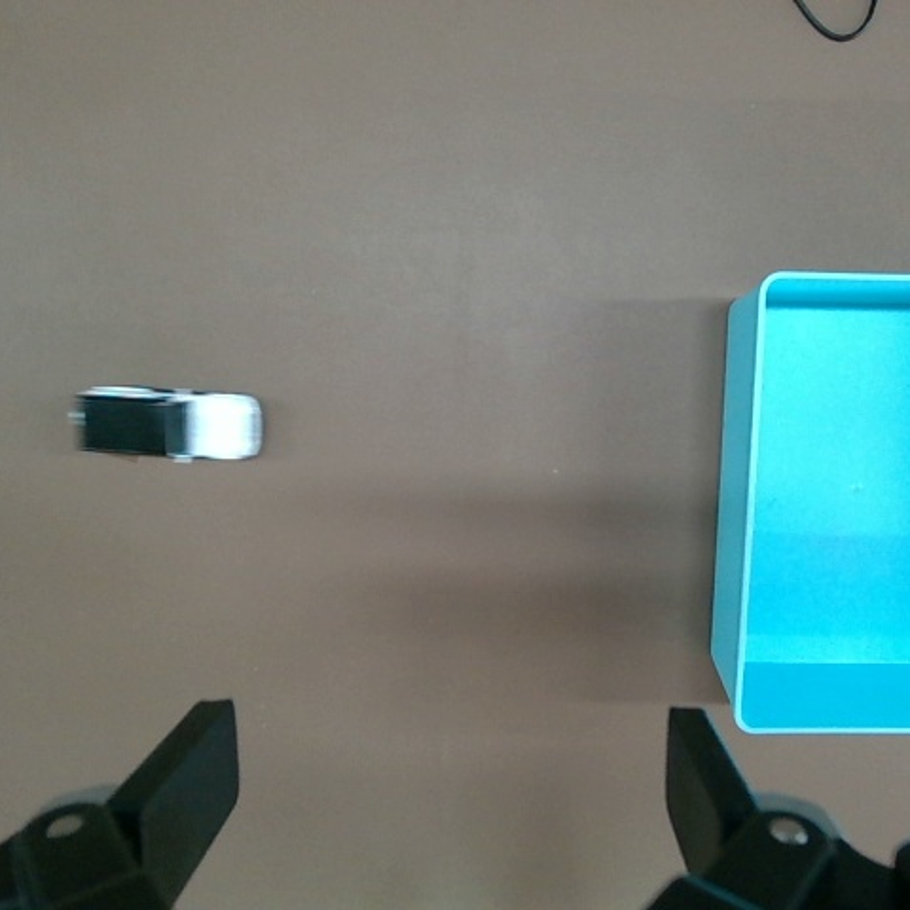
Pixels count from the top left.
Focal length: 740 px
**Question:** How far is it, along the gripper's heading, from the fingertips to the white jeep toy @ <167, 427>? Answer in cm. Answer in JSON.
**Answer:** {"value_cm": 36.3}

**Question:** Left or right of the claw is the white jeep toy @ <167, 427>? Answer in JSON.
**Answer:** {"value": "left"}

